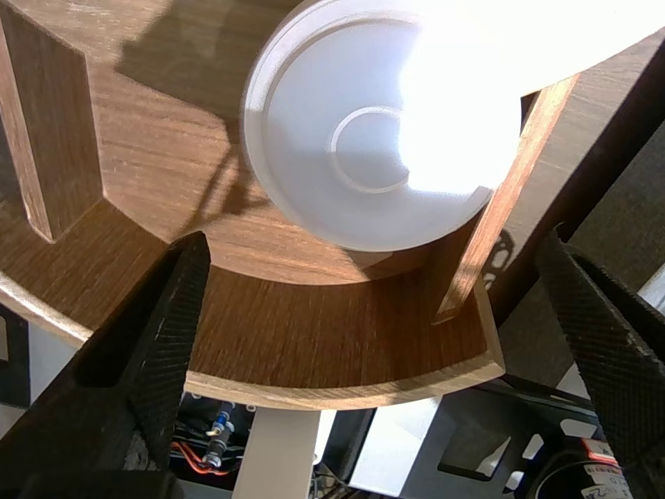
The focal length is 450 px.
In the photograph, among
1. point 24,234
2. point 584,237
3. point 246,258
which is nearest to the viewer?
point 24,234

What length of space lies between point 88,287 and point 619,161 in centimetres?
81.6

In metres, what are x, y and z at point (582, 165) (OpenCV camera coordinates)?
(0.432, -0.145, 0.774)

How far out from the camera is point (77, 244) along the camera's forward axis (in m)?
0.30

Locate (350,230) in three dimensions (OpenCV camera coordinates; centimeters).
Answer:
(0.5, -0.6, 14.2)

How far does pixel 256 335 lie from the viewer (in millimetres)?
318

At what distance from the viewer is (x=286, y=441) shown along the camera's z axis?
29.1 cm

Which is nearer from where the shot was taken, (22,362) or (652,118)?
(22,362)

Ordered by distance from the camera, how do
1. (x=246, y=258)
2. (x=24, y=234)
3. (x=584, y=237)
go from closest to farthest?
(x=24, y=234) < (x=246, y=258) < (x=584, y=237)

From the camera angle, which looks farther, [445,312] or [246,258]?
[246,258]

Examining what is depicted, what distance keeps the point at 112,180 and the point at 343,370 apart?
0.22 m

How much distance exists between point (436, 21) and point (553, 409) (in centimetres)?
38.8

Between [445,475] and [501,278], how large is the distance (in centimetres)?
57.4

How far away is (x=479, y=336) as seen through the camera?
0.26 meters

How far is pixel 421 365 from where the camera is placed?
272mm

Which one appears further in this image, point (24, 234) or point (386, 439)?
point (386, 439)

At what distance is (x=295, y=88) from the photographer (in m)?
0.12

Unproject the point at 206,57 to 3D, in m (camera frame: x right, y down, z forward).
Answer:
(-0.050, -0.075, 0.174)

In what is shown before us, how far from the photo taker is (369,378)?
28.0 cm

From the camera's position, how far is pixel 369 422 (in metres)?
0.41

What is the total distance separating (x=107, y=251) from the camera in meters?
0.32

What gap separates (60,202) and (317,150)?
0.23 m

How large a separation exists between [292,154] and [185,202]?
225mm
